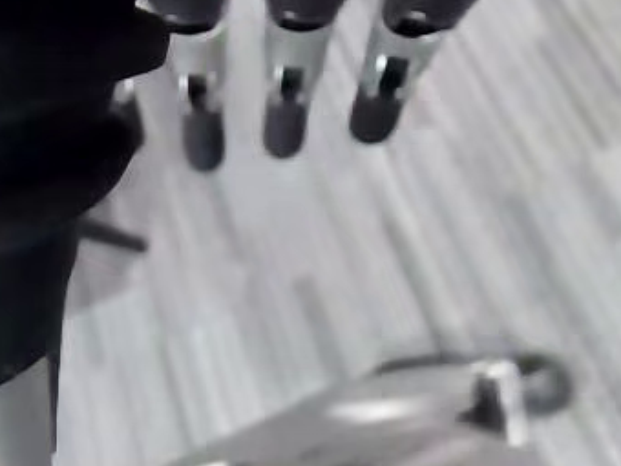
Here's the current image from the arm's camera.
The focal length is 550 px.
Query: How much farther than the spot at pixel (42, 457) is the spot at pixel (108, 302) from the camera (metres)? A rough figure will do. Digits only.
Result: 0.70
Query: How much farther than the spot at pixel (406, 88) is the spot at pixel (426, 101) from the camera (metres)? A rough figure will do. Digits only.
Result: 0.54
Query: How far does the spot at pixel (442, 254) lie from the point of view of this shot (metres)? A rough figure will do. Digits only.
Result: 0.66
Query: Guess how far the spot at pixel (598, 180) is from the lens. [metres] A rough figure will do. Digits only.
Result: 0.63
